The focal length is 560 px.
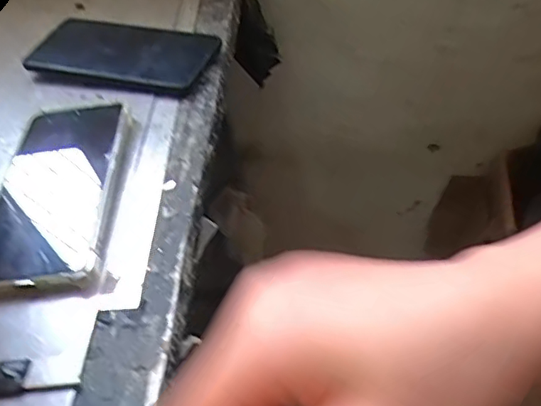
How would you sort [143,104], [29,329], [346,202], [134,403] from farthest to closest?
[346,202] > [143,104] > [29,329] > [134,403]

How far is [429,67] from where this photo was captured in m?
0.85

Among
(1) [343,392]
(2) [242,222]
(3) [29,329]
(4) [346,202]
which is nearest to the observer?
(1) [343,392]

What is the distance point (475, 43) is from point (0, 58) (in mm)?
654

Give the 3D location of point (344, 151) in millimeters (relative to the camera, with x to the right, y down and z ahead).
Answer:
(126, -88, 951)

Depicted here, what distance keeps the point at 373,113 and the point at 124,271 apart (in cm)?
65.5

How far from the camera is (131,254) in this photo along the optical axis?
1.126 ft

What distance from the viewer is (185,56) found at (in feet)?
1.55

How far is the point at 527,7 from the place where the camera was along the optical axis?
803mm

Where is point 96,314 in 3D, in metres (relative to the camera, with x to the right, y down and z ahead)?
(-0.097, 0.062, 0.312)

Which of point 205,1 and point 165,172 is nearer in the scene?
point 165,172

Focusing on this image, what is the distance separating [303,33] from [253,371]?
72.3cm

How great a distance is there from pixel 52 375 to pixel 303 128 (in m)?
0.69

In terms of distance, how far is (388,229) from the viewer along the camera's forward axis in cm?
107.4

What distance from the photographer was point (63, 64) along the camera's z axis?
1.610 feet

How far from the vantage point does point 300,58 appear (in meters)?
0.84

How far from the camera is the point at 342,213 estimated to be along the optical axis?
1039mm

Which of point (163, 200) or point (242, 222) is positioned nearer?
point (163, 200)

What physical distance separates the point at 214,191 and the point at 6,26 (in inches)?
15.02

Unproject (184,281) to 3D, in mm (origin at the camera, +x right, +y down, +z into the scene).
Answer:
(-51, 47, 335)

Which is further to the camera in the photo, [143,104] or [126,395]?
[143,104]

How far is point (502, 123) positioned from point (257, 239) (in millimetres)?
455

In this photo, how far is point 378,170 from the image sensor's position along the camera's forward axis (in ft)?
3.21
